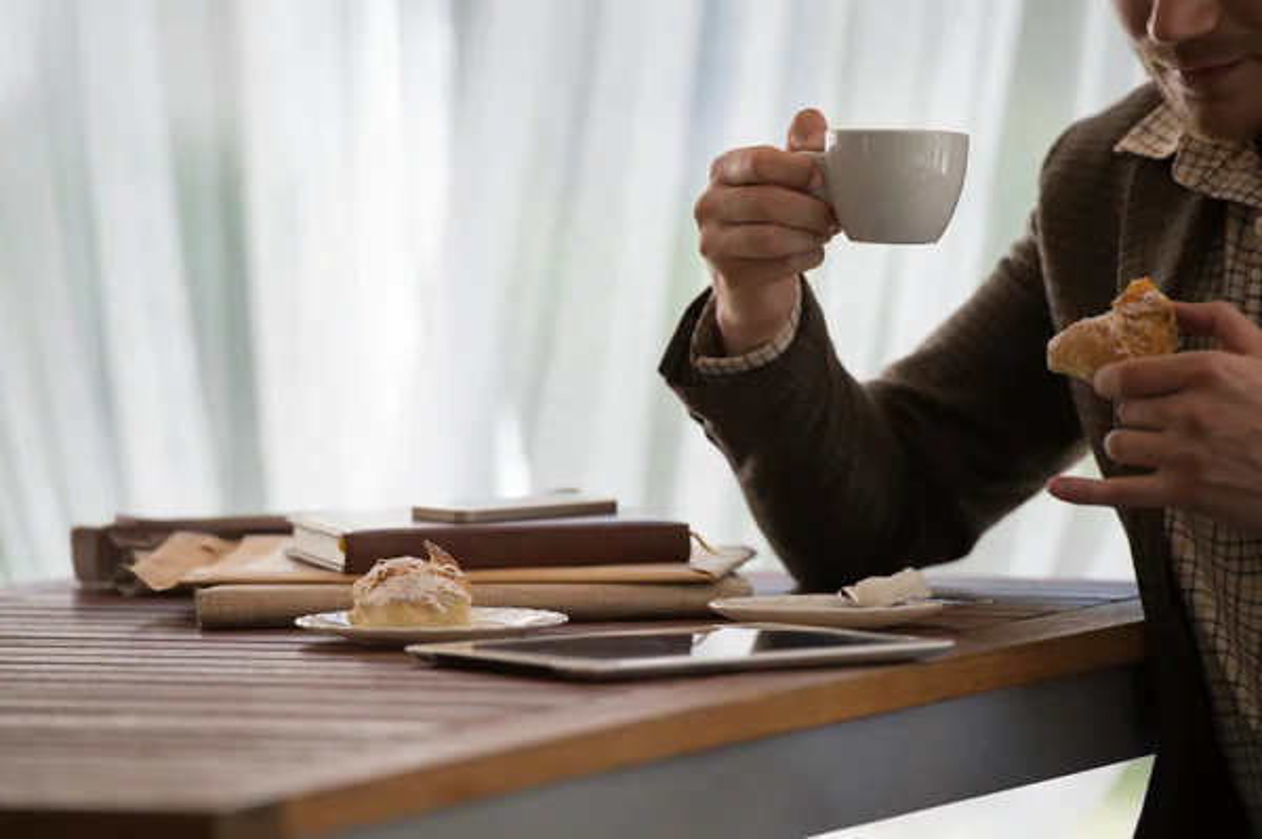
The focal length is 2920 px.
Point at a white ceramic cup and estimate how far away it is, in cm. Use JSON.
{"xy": [892, 181], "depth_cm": 157.3}
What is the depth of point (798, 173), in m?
1.667
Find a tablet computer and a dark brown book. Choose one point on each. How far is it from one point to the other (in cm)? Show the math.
Tablet computer: pixel (678, 652), depth: about 138.8 cm
Dark brown book: pixel (489, 541), depth: about 166.4 cm
Difference in the image plane: about 11.2 cm
Depth difference = 166.4 - 138.8 = 27.6 cm
Straight-line distance = sqrt(difference in the image plane^2 + depth difference^2) = sqrt(11.2^2 + 27.6^2) = 29.8 cm
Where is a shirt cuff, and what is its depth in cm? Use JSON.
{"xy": [745, 362], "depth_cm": 176.7}
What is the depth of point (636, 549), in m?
1.671
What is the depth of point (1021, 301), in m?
1.938
